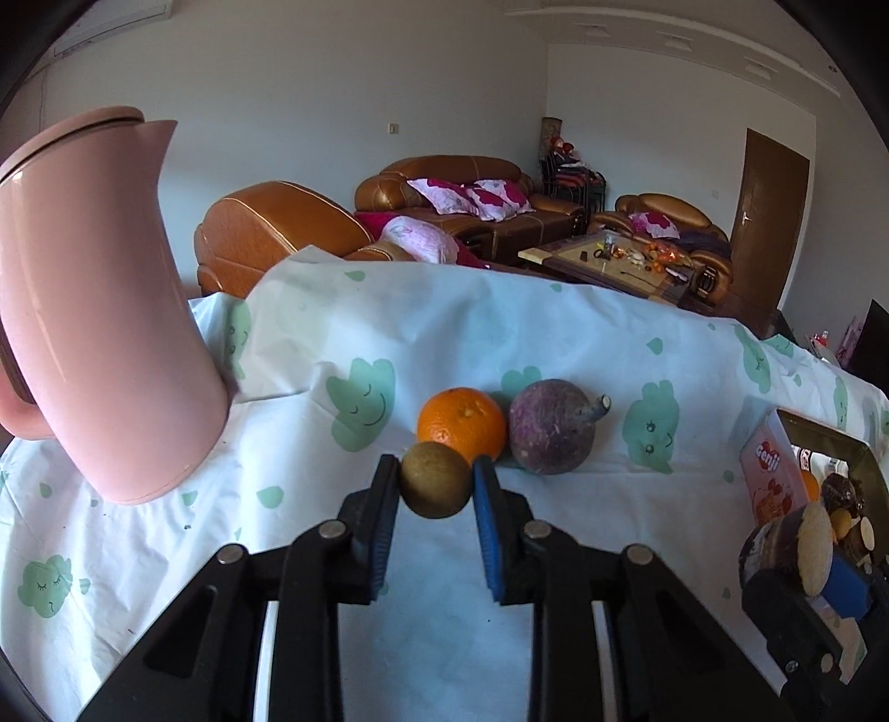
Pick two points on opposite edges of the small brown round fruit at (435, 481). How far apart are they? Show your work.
Physical size ≈ 2.7 cm
Edges: (434, 441), (437, 518)
Size in the image = sqrt((437 - 434)^2 + (518 - 441)^2) = 77 px
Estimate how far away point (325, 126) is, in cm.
176.2
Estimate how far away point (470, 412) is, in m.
0.167
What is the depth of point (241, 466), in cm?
16.0
